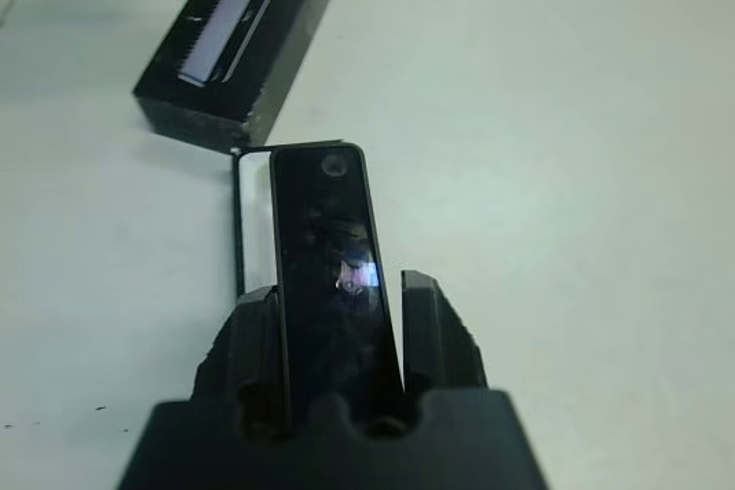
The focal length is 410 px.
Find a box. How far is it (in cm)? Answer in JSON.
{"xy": [211, 90], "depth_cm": 18.1}
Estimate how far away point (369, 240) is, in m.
0.11
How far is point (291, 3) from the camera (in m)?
0.19
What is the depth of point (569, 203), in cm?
19.8
